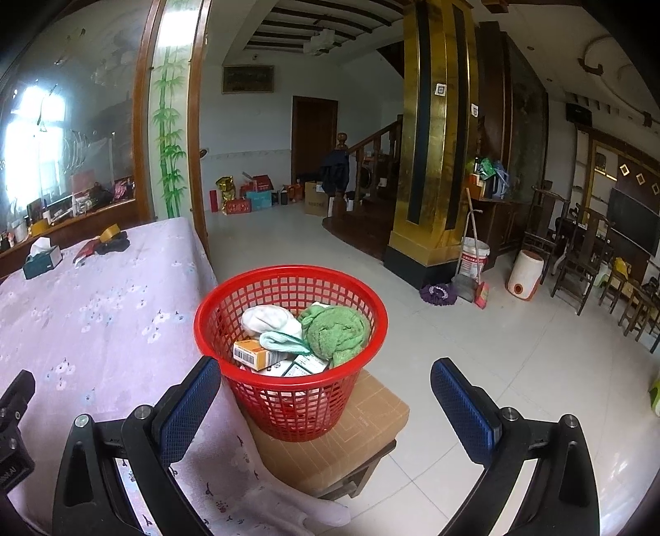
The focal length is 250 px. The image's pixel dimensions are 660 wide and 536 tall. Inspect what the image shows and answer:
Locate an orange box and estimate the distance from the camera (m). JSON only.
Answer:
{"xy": [254, 355], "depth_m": 0.284}

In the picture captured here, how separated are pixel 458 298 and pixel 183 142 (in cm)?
210.6

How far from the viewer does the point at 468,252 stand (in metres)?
1.880

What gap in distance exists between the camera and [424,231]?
1756 mm

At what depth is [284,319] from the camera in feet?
1.070

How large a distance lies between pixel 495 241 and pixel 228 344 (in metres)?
2.678

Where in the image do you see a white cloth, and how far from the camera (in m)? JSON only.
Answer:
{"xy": [264, 320], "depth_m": 0.317}

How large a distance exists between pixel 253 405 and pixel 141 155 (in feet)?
3.539

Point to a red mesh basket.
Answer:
(289, 396)

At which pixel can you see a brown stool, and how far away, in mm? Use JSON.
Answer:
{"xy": [371, 429], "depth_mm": 328}

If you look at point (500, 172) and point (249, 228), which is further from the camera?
point (249, 228)

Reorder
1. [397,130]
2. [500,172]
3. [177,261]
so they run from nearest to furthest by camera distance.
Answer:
[177,261]
[500,172]
[397,130]

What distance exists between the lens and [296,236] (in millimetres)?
2885

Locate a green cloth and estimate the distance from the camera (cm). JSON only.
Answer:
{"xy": [334, 330], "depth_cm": 26.5}

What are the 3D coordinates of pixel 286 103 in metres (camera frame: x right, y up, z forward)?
(-0.718, 3.346, 3.752)

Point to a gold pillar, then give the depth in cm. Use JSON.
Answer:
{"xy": [433, 165], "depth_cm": 150.3}

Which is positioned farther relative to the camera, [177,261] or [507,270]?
[507,270]

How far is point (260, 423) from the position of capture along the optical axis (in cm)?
28.8

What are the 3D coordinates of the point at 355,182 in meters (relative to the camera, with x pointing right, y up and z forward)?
(0.396, 1.342, 3.112)

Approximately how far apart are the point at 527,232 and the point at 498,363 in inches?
68.60

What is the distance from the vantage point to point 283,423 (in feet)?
0.848

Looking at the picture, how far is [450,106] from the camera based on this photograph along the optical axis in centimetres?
123.6

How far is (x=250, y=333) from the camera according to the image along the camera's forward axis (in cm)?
31.2
